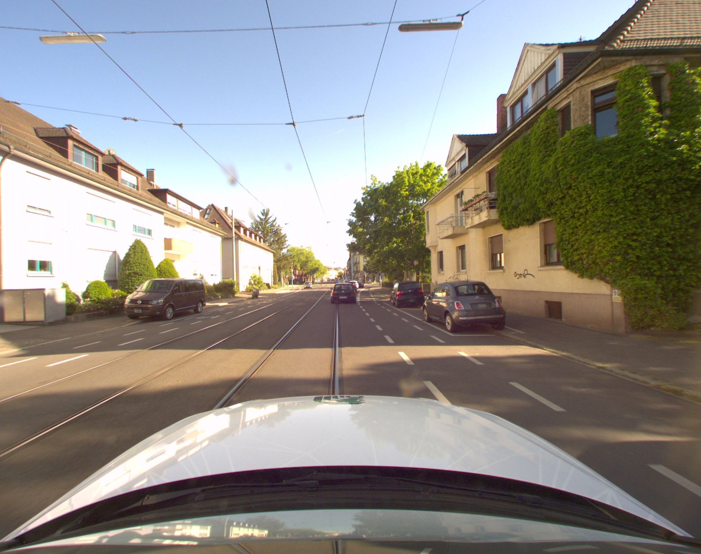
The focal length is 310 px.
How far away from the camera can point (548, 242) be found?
11.0 meters

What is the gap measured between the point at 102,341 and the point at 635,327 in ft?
48.1

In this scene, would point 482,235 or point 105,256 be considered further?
point 105,256

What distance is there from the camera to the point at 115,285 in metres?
17.5

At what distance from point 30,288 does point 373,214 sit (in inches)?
856

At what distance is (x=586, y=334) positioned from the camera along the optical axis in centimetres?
826

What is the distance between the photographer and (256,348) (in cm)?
705

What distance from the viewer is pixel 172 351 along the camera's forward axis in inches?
269

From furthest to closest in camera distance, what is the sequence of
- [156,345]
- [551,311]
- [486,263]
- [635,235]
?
[486,263] > [551,311] > [635,235] > [156,345]

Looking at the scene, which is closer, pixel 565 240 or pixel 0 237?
pixel 565 240

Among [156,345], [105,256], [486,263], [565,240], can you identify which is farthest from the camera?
[105,256]

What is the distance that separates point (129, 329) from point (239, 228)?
35544 millimetres

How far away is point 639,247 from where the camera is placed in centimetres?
814

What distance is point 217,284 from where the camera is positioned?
98.6 feet

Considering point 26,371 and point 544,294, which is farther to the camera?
point 544,294

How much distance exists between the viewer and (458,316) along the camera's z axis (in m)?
9.00

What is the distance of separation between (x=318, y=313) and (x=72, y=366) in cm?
929

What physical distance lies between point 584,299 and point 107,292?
19.7 m

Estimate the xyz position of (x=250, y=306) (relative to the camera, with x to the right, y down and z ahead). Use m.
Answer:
(-6.97, 1.98, 20.93)

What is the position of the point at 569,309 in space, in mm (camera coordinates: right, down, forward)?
(6686, 988, 9853)

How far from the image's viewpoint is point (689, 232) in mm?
8308

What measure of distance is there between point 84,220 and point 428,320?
17.9m

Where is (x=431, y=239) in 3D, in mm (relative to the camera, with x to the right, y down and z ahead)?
(5674, -2638, 22318)
